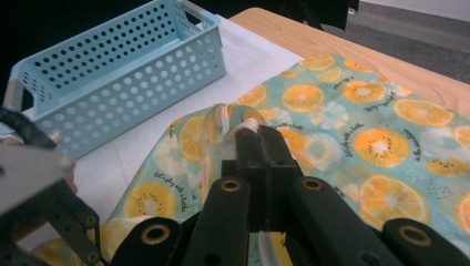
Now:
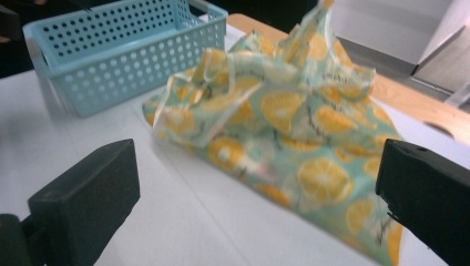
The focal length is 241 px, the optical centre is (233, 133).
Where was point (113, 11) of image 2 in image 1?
[104, 32]
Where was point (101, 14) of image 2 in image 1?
[92, 38]
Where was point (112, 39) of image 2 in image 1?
[109, 62]
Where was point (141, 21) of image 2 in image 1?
[137, 37]
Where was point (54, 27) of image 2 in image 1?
[45, 60]
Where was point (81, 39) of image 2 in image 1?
[76, 67]
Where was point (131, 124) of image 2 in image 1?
[111, 173]
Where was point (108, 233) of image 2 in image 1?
on the gripper
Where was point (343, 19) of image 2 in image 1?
out of view
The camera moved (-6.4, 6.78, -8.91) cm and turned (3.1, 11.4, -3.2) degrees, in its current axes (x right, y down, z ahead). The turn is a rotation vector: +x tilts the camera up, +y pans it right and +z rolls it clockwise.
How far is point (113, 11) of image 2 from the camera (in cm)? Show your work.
In image 1: (104, 32)
Lens distortion: small
With the camera's turn undone = (104, 32) rotated by (-3.1, -11.4, 3.2) degrees = (45, 25)
Disparity in x = 45 - 113 = -68 px
Pixels from centre = 45 - 233 = -188 px
Depth = (focal length * move right - pixels from centre * move ahead) / disparity = (241 * (-6.4) - (-188) * (-8.91)) / (-68) = (-1542.4 - 1675.08) / (-68) = -3217.48 / (-68) = 47.3 cm
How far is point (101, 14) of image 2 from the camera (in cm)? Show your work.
In image 1: (92, 38)
Lens distortion: small
With the camera's turn undone = (92, 38) rotated by (-3.1, -11.4, 3.2) degrees = (29, 30)
Disparity in x = 29 - 101 = -72 px
Pixels from centre = 29 - 233 = -204 px
Depth = (focal length * move right - pixels from centre * move ahead) / disparity = (241 * (-6.4) - (-204) * (-8.91)) / (-72) = (-1542.4 - 1817.64) / (-72) = -3360.04 / (-72) = 46.7 cm
